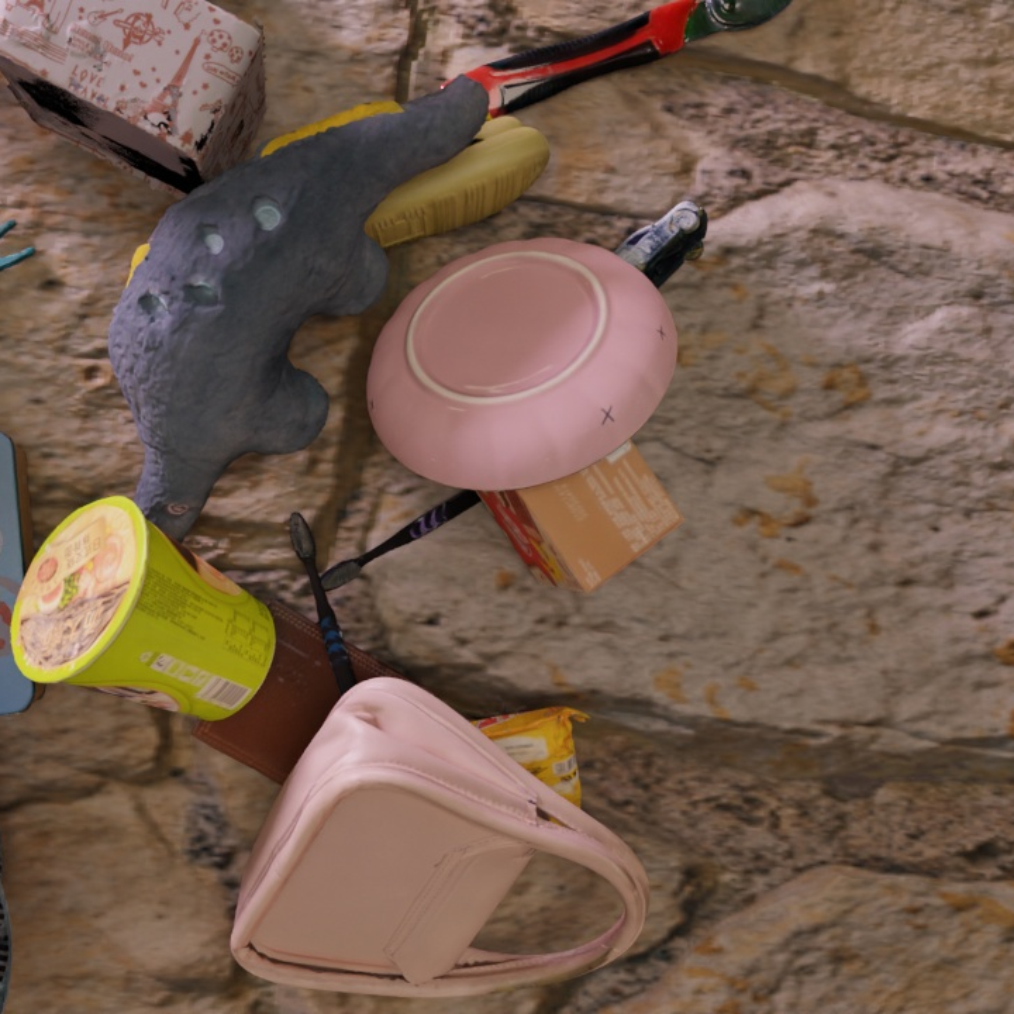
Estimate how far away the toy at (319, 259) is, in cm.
73.5
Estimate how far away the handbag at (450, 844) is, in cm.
75.7
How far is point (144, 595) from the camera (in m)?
0.70
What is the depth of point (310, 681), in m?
0.80
